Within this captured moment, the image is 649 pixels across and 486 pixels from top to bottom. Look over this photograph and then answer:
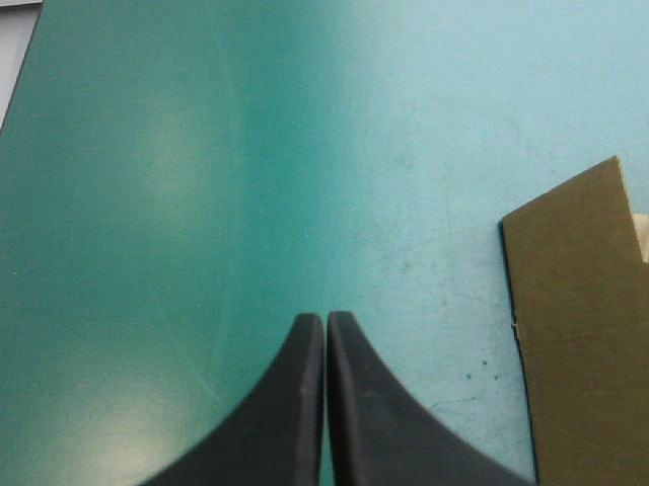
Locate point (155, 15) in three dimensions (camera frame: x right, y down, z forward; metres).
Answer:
(-0.140, -0.173, 0.430)

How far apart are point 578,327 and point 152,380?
254 mm

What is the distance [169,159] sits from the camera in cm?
38.0

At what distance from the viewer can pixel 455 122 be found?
15.20 inches

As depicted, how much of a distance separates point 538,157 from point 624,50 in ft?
0.408

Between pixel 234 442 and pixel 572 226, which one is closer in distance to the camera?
pixel 234 442

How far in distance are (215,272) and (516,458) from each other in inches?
8.73

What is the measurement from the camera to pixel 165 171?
1.237ft

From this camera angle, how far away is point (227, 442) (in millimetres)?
67

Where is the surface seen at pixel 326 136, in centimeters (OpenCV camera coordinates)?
(0.4, -6.3, 38.5)

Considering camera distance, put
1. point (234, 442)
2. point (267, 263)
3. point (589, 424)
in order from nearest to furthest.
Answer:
point (234, 442)
point (589, 424)
point (267, 263)

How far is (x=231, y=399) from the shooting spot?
1.045ft

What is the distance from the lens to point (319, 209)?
363mm

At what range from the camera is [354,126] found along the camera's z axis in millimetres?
387

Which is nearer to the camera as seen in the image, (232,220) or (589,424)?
(589,424)

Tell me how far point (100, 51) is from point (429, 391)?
364 millimetres

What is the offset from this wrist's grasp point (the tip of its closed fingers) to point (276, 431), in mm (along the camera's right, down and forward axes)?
(-8, -2, -50)

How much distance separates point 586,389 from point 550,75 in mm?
248

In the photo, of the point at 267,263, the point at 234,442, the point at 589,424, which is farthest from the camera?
the point at 267,263

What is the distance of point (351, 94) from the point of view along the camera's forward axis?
0.398 meters

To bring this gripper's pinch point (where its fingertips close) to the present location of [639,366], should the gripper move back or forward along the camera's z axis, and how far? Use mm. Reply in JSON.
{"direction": "forward", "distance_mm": 105}

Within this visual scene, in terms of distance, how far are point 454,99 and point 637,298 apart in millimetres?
213

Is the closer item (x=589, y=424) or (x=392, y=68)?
(x=589, y=424)

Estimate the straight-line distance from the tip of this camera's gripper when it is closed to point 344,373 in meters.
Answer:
0.032

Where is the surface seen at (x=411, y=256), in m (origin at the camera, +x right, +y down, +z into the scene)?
(0.063, 0.027, 0.348)

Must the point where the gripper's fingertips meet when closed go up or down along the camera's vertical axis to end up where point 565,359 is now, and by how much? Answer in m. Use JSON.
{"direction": "down", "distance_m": 0.046}

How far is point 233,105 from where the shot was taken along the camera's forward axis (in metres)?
0.397
